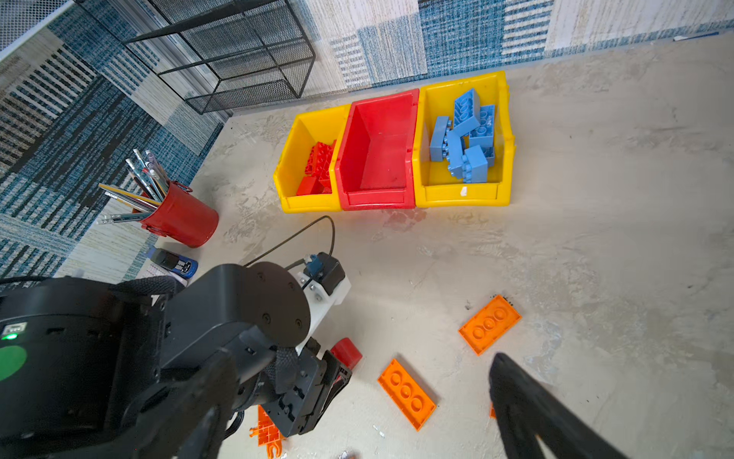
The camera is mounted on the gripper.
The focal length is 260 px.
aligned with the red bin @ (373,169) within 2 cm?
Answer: no
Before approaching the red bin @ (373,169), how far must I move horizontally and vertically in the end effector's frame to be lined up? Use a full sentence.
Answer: To line the gripper up with the red bin @ (373,169) in its own frame, it should move 1.6 cm right and 3.6 cm down.
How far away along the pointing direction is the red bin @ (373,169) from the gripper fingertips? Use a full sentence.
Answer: The approach depth from the fingertips to the red bin @ (373,169) is about 40.9 cm.
